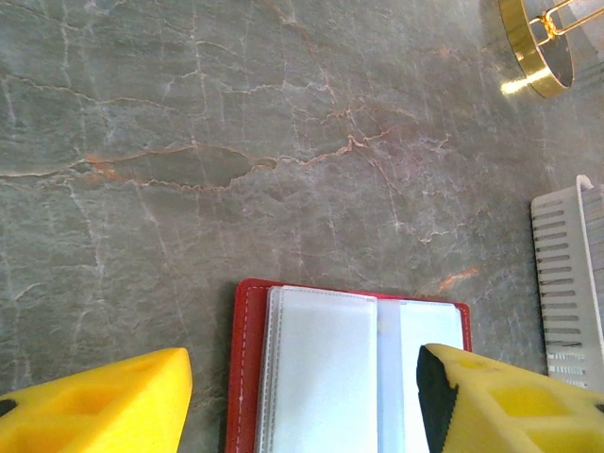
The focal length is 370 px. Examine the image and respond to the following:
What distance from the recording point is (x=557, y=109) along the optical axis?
45.8 centimetres

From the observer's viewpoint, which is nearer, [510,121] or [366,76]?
[366,76]

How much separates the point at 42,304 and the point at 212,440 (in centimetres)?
6.9

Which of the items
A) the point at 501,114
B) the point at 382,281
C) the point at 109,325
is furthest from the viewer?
the point at 501,114

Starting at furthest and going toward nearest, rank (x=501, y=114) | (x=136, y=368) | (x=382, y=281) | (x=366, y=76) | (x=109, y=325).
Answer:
1. (x=501, y=114)
2. (x=366, y=76)
3. (x=382, y=281)
4. (x=109, y=325)
5. (x=136, y=368)

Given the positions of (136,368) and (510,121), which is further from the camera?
(510,121)

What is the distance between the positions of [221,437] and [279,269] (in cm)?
6.3

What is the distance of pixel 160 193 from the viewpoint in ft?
0.418

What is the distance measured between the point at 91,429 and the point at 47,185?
7.7 centimetres

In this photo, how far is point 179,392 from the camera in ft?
0.289

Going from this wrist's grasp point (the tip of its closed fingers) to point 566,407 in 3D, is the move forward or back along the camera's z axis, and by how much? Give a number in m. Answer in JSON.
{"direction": "back", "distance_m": 0.033}

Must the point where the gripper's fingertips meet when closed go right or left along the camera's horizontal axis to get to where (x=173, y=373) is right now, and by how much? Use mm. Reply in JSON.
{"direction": "left", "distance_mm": 30}

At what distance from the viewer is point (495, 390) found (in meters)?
0.068

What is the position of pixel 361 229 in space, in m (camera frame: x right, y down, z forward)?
(0.033, 0.001, 0.189)

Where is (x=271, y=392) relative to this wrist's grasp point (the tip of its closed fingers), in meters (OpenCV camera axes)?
(-0.010, 0.022, 0.033)

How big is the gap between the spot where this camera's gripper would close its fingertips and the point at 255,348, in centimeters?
4.0

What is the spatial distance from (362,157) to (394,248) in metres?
0.052

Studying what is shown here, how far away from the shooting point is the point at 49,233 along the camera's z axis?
105 mm

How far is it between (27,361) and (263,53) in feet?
0.482

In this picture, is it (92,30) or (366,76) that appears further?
(366,76)

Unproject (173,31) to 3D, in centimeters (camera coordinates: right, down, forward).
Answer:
(-4.8, -7.5, 14.2)

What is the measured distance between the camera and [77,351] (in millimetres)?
104

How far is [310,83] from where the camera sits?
0.606 feet

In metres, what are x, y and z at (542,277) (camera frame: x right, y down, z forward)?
(0.207, 0.043, 0.311)

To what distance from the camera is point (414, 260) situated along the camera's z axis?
21.2cm

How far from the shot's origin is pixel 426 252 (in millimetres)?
220
